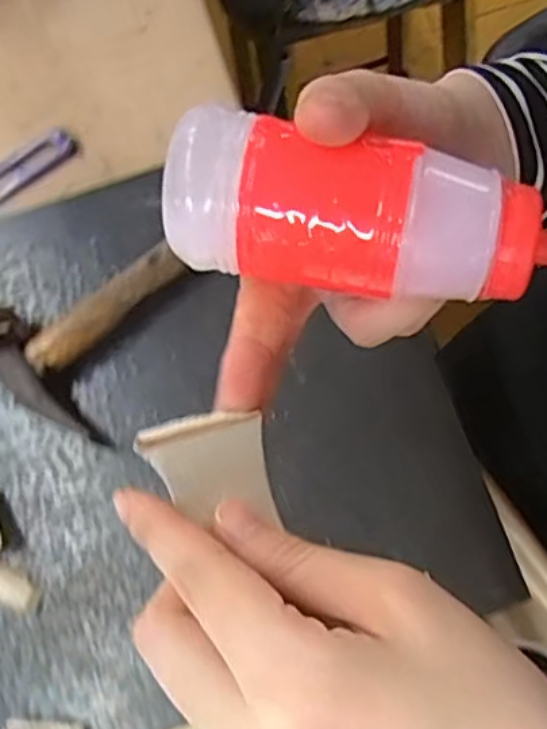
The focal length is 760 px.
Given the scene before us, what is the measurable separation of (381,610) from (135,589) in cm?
23.5

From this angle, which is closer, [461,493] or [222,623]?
[222,623]

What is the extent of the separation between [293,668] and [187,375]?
0.269 meters

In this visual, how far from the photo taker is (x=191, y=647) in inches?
7.66

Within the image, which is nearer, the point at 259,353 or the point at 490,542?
the point at 259,353

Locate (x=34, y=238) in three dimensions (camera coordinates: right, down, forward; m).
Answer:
(-0.130, -0.070, 0.458)

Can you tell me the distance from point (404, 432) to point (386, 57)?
976mm

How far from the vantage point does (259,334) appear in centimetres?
24.2

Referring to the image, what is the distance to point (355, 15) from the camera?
72.7 centimetres

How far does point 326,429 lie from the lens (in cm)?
39.4

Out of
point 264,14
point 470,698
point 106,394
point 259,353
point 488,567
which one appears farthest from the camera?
point 264,14

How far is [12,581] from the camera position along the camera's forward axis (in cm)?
39.9

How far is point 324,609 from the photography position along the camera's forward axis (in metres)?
0.194

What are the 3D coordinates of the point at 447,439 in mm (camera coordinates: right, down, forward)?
(93, 40, 389)

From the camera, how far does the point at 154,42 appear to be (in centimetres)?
51.6

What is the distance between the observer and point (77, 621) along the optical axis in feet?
1.288

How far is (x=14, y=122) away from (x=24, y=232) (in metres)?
0.098

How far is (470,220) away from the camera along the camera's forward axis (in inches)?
8.50

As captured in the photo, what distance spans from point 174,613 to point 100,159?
35.8 centimetres

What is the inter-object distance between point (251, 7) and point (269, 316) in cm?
58.8

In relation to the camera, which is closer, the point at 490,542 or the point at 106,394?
the point at 490,542

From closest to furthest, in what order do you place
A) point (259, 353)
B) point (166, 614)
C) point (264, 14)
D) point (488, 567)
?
point (166, 614)
point (259, 353)
point (488, 567)
point (264, 14)

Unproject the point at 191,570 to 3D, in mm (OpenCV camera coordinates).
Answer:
(-20, 53, 197)
